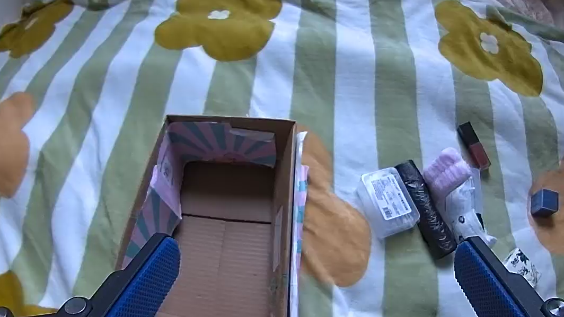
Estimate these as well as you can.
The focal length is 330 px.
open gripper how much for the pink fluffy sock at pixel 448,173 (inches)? Approximately 2.4 in
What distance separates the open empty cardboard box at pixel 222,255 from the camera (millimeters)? Approximately 384 mm
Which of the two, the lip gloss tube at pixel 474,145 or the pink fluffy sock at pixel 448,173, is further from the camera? The lip gloss tube
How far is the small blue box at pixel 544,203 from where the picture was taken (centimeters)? Approximately 42.9 cm
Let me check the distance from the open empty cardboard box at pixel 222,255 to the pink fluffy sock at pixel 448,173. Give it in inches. Approximately 12.4 in
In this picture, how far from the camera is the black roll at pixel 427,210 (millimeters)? Approximately 429 mm
